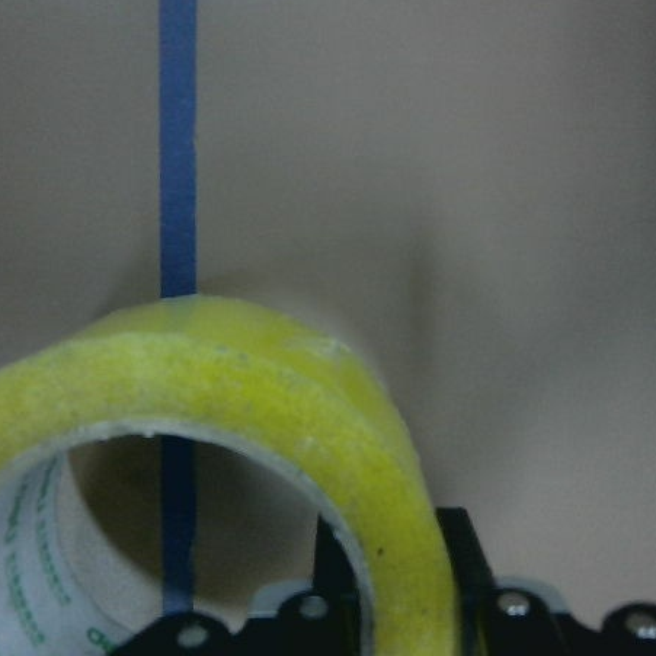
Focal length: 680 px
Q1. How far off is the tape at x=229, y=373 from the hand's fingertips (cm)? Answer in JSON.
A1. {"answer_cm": 6.9}

